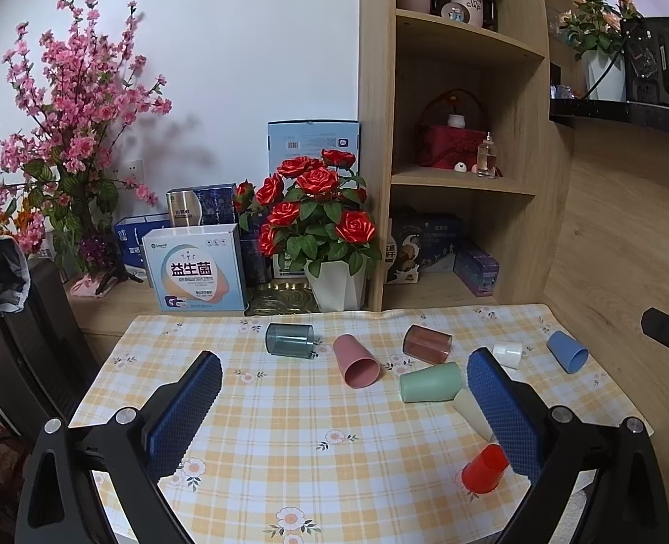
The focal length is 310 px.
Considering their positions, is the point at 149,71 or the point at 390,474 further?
the point at 149,71

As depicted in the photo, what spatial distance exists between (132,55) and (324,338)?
3.789 feet

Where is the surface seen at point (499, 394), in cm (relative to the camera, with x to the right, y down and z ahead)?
(5.3, 4.0, 8.3)

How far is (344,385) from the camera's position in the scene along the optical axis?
0.565m

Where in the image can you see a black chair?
(23, 346)

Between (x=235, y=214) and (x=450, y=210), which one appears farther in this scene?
(x=450, y=210)

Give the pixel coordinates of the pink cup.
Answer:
(356, 362)

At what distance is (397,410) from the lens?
1.652ft

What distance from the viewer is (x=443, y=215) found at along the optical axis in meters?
0.994

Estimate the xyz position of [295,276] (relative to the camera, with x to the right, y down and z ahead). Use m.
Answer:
(-0.128, 0.014, 1.004)

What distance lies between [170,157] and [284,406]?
2.892ft

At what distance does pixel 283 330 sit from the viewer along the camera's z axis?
2.045ft

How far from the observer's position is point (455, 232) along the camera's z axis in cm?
99.5

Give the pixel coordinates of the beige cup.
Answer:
(474,413)

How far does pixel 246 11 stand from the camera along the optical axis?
686 millimetres

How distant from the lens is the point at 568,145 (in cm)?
59.0

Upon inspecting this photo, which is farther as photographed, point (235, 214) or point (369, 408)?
point (235, 214)

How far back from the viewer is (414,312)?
30.50 inches

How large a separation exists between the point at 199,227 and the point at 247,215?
19.2cm

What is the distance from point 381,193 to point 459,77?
579mm
